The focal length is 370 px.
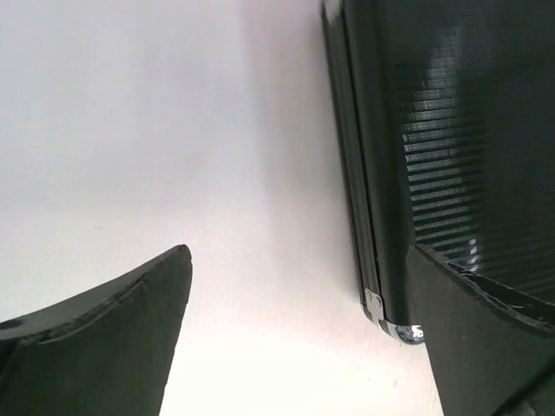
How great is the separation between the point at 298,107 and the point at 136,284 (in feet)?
0.542

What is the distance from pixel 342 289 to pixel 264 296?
0.052 meters

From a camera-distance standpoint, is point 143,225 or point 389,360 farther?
point 389,360

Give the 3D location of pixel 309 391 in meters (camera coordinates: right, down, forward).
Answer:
(0.021, 0.120, 0.242)

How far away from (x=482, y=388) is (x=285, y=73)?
201 mm

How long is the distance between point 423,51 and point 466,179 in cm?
7.0

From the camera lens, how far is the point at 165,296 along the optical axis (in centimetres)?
12.3

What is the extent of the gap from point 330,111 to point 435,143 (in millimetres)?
77

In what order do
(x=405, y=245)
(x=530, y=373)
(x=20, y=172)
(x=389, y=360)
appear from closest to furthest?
(x=530, y=373)
(x=405, y=245)
(x=20, y=172)
(x=389, y=360)

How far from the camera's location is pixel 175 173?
0.224m

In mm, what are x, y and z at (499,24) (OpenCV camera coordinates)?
(121, -101, 195)

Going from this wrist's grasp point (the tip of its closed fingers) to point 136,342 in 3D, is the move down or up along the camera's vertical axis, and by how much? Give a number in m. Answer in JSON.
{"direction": "down", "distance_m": 0.018}

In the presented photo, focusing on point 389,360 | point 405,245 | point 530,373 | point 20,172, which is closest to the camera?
point 530,373

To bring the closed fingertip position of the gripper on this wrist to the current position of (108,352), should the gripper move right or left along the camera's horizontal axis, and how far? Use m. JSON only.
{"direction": "left", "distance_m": 0.048}

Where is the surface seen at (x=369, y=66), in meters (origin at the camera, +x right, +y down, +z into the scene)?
(0.046, -0.070, 0.182)

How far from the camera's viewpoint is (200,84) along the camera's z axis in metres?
0.225

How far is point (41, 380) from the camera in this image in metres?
0.067

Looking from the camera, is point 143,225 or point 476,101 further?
point 143,225

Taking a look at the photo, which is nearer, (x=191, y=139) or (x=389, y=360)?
(x=191, y=139)

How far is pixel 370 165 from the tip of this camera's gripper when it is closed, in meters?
0.067

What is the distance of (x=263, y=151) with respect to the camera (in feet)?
0.765

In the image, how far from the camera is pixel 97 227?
0.217 m

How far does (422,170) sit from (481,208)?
41 mm

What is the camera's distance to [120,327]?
3.69 inches

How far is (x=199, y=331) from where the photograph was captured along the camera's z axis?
228 mm

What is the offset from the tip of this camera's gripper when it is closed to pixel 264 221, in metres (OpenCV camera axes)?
(-0.017, -0.010, 0.085)

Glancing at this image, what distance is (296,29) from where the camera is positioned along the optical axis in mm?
235
